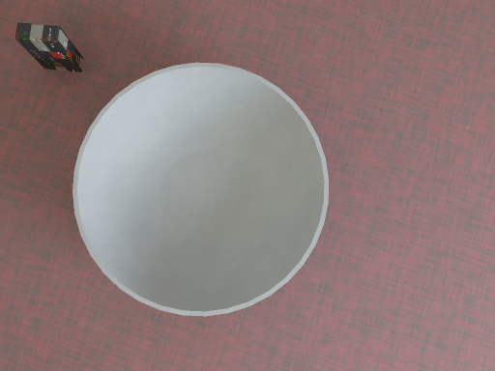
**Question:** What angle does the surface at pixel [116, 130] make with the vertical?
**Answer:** 27°

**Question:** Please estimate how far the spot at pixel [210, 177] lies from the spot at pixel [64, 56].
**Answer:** 13.5 cm

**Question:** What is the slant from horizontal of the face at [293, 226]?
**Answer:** 53°

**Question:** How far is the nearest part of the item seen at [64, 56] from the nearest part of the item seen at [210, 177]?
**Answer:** 5.1 cm

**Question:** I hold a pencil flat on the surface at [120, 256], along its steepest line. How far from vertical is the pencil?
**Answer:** 31°

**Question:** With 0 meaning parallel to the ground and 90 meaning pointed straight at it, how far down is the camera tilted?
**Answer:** 82°

